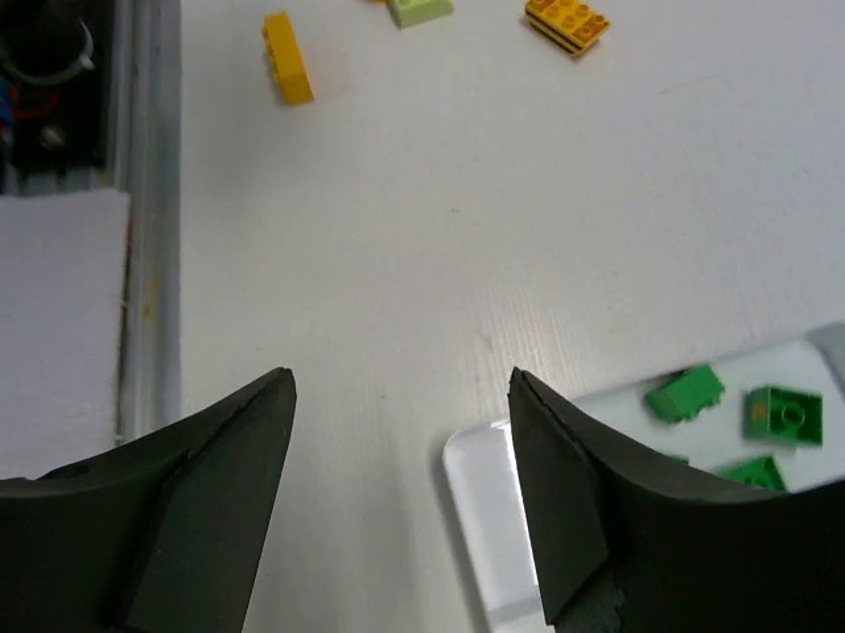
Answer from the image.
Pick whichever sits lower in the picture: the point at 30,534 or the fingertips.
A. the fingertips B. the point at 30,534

B

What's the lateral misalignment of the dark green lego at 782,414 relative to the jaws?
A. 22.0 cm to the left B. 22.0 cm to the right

B

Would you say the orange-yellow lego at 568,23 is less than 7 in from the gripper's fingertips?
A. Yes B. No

B

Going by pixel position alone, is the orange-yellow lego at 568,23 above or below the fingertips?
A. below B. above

B

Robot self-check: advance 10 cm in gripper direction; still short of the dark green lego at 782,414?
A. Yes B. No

B

